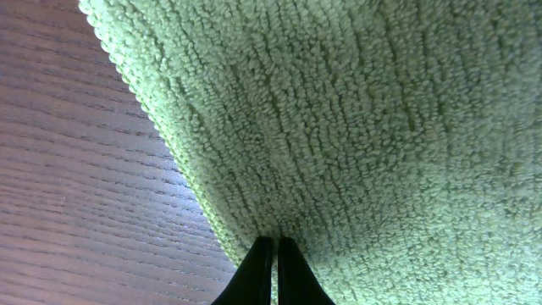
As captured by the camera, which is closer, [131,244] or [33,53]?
[33,53]

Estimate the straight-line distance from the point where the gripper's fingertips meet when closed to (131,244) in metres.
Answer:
0.050

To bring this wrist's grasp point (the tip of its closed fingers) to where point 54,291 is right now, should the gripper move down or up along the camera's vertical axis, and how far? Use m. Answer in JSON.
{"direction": "down", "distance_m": 0.024}

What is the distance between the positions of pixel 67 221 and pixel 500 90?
0.139 meters

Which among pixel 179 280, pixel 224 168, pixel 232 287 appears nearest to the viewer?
pixel 232 287

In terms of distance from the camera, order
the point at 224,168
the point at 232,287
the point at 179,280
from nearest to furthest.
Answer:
1. the point at 232,287
2. the point at 224,168
3. the point at 179,280

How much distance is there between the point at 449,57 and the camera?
6.6 centimetres

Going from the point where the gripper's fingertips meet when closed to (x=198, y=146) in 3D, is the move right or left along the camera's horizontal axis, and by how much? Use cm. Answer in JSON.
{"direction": "left", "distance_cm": 2.0}

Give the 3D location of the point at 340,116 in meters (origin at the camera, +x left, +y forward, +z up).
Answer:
(-0.018, 0.073, 0.010)

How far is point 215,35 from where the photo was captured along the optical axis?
6.6cm

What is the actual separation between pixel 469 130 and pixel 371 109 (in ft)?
0.088

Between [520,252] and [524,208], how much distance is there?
0.018m

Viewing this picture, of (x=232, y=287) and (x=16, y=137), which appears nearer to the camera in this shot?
(x=232, y=287)

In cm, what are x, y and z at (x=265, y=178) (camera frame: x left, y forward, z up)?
(0.2, 8.2, -0.7)

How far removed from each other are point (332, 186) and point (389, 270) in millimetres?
41

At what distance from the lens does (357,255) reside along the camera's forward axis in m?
0.093

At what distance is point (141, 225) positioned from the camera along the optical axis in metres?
0.096

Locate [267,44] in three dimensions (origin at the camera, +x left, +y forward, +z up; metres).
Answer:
(0.001, 0.067, 0.027)

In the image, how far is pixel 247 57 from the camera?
6.8 centimetres

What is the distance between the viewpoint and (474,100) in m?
0.070

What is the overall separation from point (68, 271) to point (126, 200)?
0.047m

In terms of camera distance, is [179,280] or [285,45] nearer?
[285,45]

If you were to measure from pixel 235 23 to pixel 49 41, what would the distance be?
0.052 meters

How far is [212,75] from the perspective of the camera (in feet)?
0.230

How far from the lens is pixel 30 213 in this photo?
97 mm

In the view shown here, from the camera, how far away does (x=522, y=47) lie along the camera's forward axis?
65 millimetres

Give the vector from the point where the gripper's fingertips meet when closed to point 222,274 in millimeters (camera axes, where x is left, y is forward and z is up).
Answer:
(18, 8, -12)
